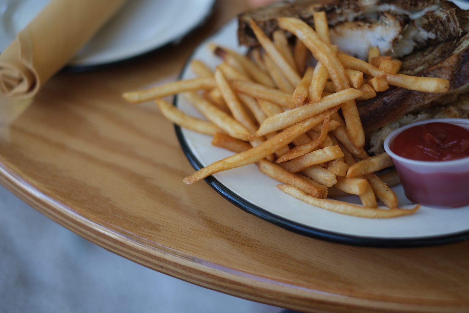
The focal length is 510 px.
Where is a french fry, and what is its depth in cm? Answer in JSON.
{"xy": [254, 151], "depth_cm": 27.6}
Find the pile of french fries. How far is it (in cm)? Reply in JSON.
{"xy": [294, 115], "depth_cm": 27.4}
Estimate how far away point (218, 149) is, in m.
0.309
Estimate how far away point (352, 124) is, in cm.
27.5
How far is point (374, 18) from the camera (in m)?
0.322
